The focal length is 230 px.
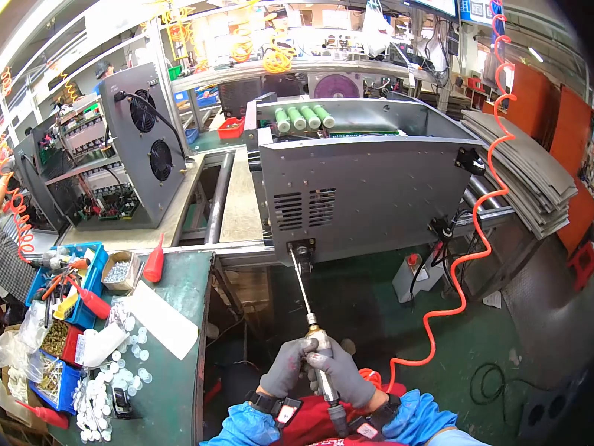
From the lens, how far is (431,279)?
125.2 cm

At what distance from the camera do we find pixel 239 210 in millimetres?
738

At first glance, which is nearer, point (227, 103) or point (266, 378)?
point (266, 378)

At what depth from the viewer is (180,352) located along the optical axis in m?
0.38

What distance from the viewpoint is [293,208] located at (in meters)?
0.47

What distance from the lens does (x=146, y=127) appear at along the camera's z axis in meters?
0.56

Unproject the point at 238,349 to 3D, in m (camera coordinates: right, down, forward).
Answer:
(-0.228, 0.523, 0.812)

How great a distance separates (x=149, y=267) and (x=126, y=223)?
1.136ft

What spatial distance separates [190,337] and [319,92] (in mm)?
1243

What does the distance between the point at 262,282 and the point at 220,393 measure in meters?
0.54

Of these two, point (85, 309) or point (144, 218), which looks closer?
point (85, 309)

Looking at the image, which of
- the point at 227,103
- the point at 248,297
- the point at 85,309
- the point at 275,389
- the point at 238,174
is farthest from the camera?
the point at 227,103

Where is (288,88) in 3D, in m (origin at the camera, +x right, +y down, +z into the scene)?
(-0.052, -1.105, 1.640)

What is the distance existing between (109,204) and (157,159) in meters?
0.34

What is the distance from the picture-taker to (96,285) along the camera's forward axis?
43.5cm

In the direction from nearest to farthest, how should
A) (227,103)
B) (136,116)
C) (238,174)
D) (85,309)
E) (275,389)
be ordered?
1. (275,389)
2. (85,309)
3. (136,116)
4. (238,174)
5. (227,103)

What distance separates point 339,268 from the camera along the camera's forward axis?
4.353 ft

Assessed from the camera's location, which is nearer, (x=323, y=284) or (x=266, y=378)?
(x=266, y=378)

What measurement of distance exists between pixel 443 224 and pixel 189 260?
2.388 feet

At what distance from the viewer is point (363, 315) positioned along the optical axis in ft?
4.24

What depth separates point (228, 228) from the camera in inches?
26.48

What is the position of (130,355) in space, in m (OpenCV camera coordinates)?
(-0.375, 0.314, 0.354)

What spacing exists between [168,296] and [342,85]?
1.27m
